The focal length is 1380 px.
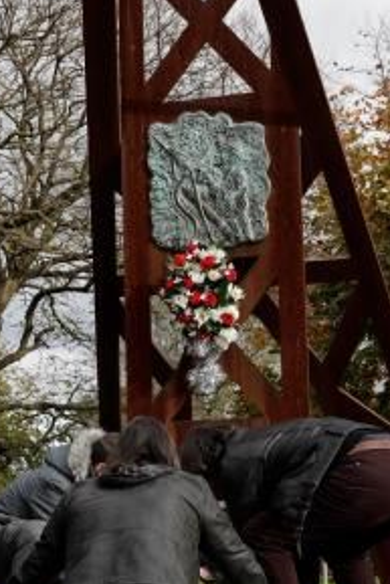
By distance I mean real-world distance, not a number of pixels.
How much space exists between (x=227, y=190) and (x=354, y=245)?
0.84m

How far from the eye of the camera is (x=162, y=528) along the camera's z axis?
4.54m

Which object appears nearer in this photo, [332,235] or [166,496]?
[166,496]

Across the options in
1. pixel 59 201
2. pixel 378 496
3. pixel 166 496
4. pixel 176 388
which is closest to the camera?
pixel 166 496

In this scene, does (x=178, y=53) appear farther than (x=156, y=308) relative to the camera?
No

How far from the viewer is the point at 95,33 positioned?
9058mm

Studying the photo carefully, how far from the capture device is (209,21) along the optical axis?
336 inches

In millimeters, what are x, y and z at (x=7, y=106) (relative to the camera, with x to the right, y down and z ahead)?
(-2431, -2403, 17863)

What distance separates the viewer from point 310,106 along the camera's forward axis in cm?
817

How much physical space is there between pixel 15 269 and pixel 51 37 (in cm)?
310

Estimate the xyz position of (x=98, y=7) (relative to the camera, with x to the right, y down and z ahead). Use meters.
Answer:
(-0.63, -1.85, 9.01)

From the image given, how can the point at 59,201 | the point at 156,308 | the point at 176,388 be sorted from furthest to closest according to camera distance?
the point at 59,201 > the point at 156,308 > the point at 176,388

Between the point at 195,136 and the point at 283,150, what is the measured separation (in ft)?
1.80

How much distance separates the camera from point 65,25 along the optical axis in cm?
1824

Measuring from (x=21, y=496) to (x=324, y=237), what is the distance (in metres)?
17.0

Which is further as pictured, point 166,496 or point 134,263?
point 134,263

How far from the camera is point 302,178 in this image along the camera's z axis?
8.48 m

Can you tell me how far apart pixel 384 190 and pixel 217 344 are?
592 inches

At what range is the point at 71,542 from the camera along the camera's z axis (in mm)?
4604

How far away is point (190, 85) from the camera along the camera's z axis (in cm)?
1836

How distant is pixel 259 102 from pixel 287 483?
3267 mm

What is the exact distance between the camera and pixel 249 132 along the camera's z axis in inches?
332

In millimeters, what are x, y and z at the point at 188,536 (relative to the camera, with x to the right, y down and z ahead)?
(-20, 821, 4614)
